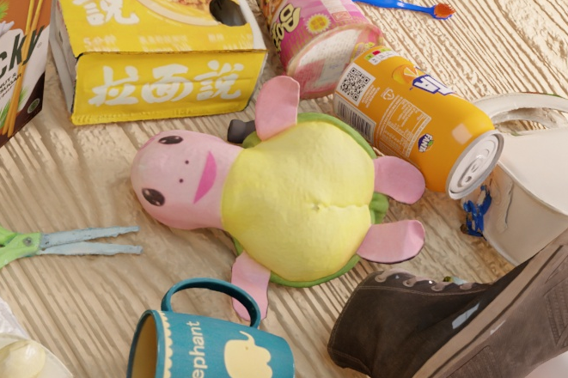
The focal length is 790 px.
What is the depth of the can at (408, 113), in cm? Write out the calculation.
Edge pixels: (347, 64), (488, 175)
True size: about 15.6 cm
Apparent size = sqrt((488 - 347)^2 + (175 - 64)^2) = 179 px
Depth = focal length * true size / apparent size = 790 * 15.6 / 179 = 68.8 cm
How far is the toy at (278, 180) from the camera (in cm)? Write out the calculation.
Edge pixels: (133, 164), (423, 245)
True size: about 23.9 cm
Apparent size = sqrt((423 - 133)^2 + (245 - 164)^2) = 301 px
Depth = focal length * true size / apparent size = 790 * 23.9 / 301 = 62.7 cm
